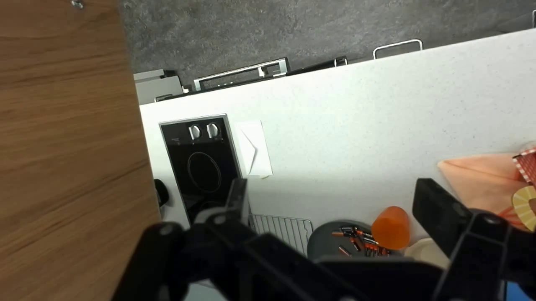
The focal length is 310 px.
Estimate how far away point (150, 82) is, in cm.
199.2
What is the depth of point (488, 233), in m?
0.10
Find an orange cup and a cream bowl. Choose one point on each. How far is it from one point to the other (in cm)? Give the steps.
Orange cup: pixel (390, 227), depth ≈ 66.8 cm
Cream bowl: pixel (426, 251), depth ≈ 72.5 cm
Offset across the image ≈ 12.8 cm
Depth offset = 72.5 − 66.8 = 5.7 cm
Distance = √(offset across the image² + depth offset²) = √(12.8² + 5.7²) = 14.0 cm
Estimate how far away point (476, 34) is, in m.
1.25
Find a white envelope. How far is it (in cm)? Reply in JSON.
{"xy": [253, 146], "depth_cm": 88.5}
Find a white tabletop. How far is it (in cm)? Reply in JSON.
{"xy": [356, 126], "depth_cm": 71.1}
